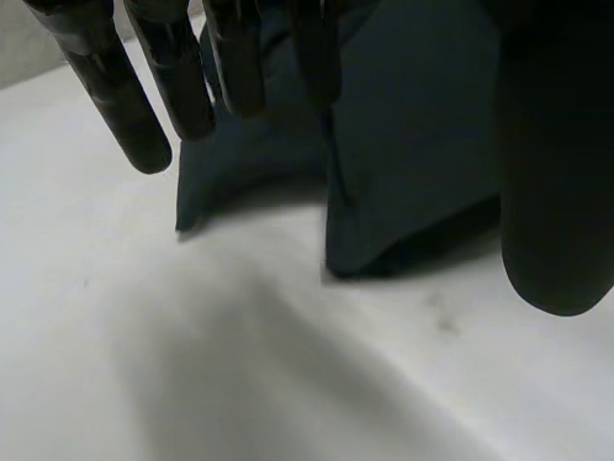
**Question:** Is it the case that pixel (424, 328) lies farther from the camera than pixel (31, 100)? Yes or no?
**Answer:** no

**Question:** Is it the case that pixel (159, 222) lies farther from the camera than pixel (16, 168)? Yes or no?
**Answer:** no

**Question:** Is it the case that pixel (46, 321) lies farther from the camera than pixel (111, 203)? Yes or no?
**Answer:** no

**Question:** From the camera, how far is pixel (170, 316) in mm? Just the number.
**Answer:** 363

**Question:** How far is pixel (31, 100) to pixel (159, 222) in mm? Just the number.
**Answer:** 317

